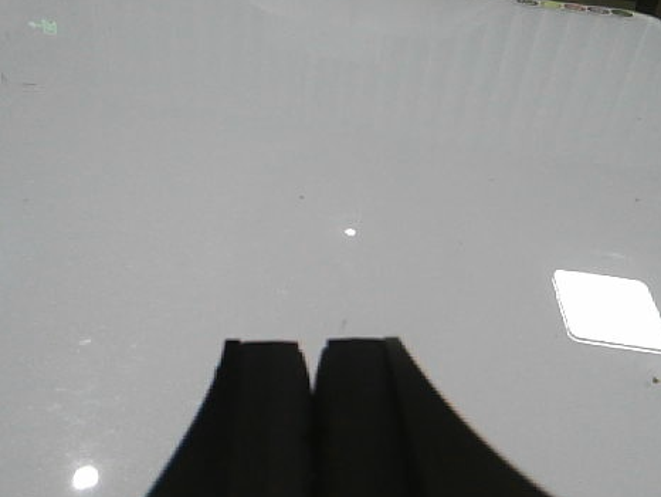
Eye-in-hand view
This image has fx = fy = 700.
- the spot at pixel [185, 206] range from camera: 0.413 m
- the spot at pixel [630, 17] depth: 0.823 m
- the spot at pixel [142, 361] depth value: 0.315 m
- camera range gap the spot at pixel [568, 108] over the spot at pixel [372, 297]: 0.223 m
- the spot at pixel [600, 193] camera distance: 0.484 m
